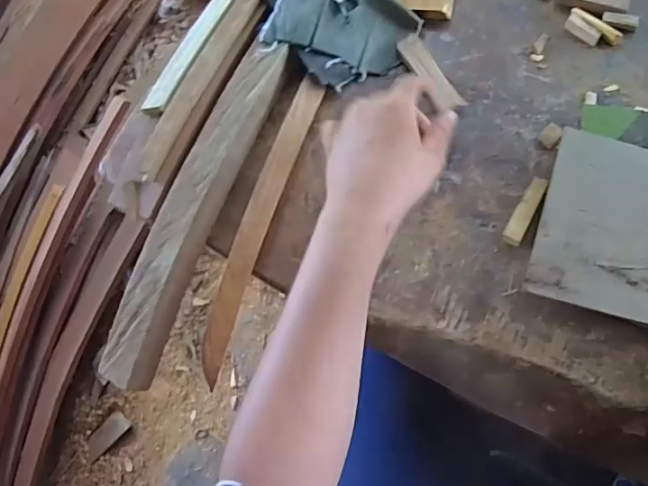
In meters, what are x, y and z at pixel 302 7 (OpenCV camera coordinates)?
(-0.033, -0.237, 0.532)

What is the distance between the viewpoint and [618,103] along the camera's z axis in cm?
45.4

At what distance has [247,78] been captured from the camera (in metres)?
0.534

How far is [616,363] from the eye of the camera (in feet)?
1.304

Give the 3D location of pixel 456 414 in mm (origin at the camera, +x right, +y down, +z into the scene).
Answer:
(146, 197, 601)

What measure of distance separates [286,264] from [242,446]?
17.8 centimetres

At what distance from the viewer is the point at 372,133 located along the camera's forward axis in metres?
0.409

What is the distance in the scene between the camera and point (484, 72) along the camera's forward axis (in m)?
0.504

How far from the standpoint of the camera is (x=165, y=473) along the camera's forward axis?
1.308 metres

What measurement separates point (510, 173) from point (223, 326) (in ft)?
0.945

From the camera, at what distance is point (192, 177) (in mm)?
521

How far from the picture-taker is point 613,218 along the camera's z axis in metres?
0.406

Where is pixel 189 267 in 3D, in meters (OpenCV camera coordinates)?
(-0.130, 0.022, 0.520)

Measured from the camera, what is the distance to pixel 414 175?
15.80 inches
